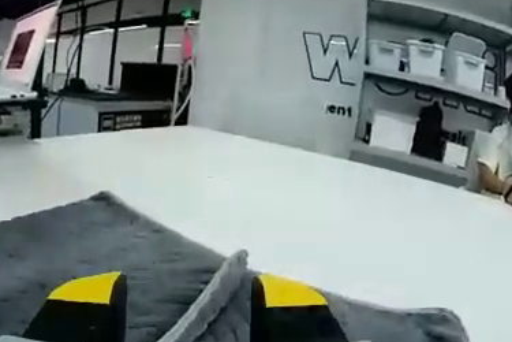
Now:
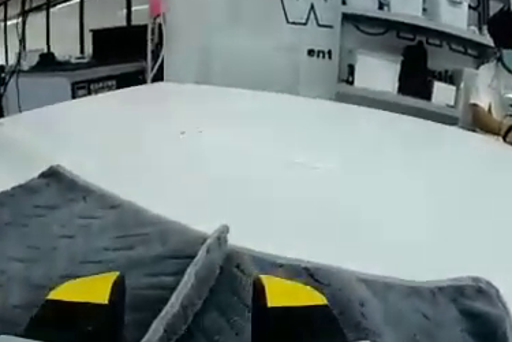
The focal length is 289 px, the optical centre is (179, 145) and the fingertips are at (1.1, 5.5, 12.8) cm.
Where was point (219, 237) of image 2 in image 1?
[239, 257]
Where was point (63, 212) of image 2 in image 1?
[116, 230]
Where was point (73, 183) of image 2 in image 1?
[121, 208]
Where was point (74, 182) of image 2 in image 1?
[122, 207]
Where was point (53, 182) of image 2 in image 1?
[104, 205]
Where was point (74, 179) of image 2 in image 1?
[122, 205]
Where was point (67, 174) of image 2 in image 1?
[116, 200]
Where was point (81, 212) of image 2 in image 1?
[131, 232]
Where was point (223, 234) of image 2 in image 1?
[242, 256]
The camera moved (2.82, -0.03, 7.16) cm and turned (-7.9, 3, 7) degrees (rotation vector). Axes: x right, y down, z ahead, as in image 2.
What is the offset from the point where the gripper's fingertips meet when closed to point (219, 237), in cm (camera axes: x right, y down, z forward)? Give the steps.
Same point in image 1: (239, 257)
Lens distortion: too large to triangulate
Depth ≈ 18.4 cm
Right of the camera ≈ 2.7 cm
Down from the camera ≈ 6.1 cm
From the fingertips = (right, down, depth) − fingertips = (2.7, 6.1, 18.4) − (1.1, 5.5, 12.8) = (1.6, 0.6, 5.6) cm
Would closing now pinch that exact spot? no
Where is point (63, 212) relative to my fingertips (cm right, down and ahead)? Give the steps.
Same point in image 1: (116, 230)
Lens distortion: too large to triangulate
Depth ≈ 24.6 cm
Right of the camera ≈ -10.7 cm
Down from the camera ≈ 6.2 cm
From the fingertips = (right, down, depth) − fingertips = (-10.7, 6.2, 24.6) − (1.1, 5.5, 12.8) = (-11.8, 0.7, 11.8) cm
Would closing now pinch that exact spot? no
